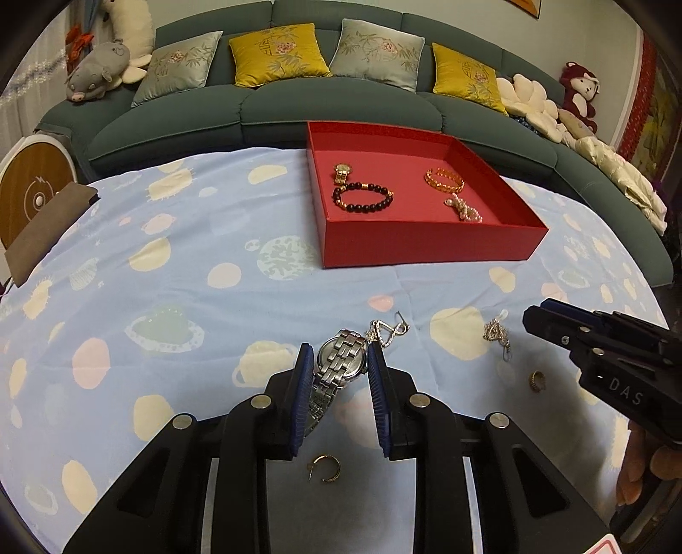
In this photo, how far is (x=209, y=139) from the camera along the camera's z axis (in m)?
0.709

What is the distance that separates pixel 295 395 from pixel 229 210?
9.08 inches

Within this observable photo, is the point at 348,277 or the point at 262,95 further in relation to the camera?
the point at 262,95

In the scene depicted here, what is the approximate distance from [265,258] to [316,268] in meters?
0.045

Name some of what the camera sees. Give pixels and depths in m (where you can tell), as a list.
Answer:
- dark bead bracelet (362, 197)
- gold watch (342, 172): 0.293 m
- gold bangle (444, 180)
- red tray (426, 247): 0.213 m
- silver watch (338, 367): 0.122 m
- green sofa (255, 111): 0.687 m

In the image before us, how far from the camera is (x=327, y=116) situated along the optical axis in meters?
0.721

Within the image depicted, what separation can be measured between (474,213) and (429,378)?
20.0 centimetres

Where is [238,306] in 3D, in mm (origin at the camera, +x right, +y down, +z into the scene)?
(-77, 15, 185)

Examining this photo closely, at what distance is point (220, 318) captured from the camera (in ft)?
0.576

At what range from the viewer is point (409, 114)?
0.755 m

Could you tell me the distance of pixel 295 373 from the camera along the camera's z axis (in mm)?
94

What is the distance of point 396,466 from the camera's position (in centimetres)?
12.6

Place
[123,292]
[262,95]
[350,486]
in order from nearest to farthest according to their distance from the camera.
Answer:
[350,486], [123,292], [262,95]

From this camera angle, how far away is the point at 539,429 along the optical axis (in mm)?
137

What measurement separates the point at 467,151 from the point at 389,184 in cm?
15.4

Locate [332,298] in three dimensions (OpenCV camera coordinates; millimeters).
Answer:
(-8, 9, 198)

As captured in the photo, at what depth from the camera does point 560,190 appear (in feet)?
2.904

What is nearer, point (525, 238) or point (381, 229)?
point (381, 229)
